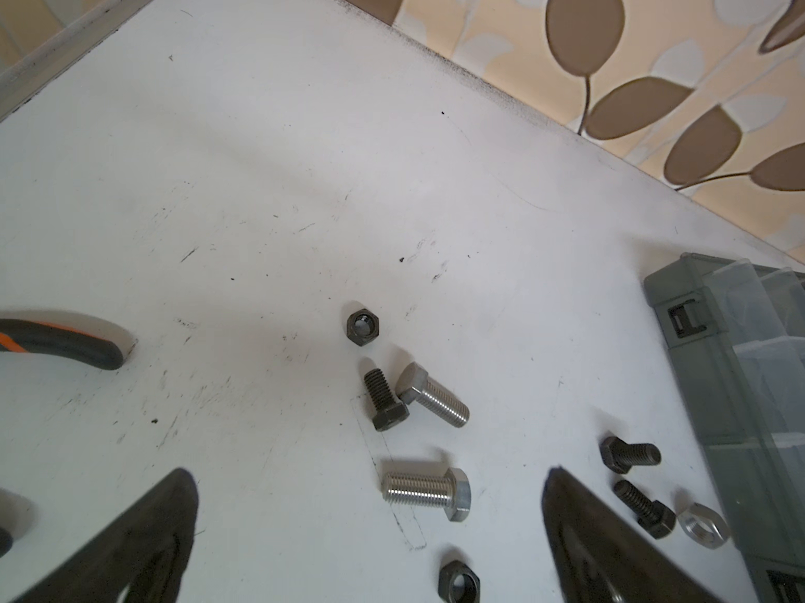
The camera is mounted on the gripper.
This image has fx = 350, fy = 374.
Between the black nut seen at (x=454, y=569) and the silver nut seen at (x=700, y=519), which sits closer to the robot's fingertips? black nut
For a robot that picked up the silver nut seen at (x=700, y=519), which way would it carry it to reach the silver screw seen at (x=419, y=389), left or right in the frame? left
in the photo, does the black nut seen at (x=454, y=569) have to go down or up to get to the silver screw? up
